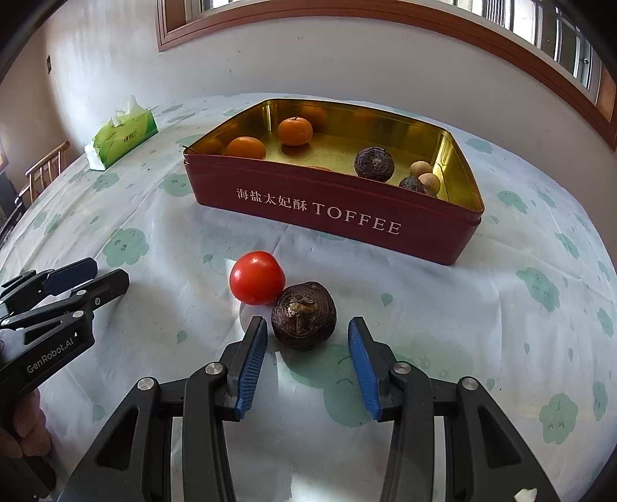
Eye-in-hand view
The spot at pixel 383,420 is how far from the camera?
6.2 centimeters
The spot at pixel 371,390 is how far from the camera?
7.2 centimeters
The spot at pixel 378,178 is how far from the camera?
20.0 centimeters
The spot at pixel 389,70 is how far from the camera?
40.4 centimeters
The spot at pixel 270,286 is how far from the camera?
12.3 centimeters
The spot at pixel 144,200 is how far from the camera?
20.6 centimeters
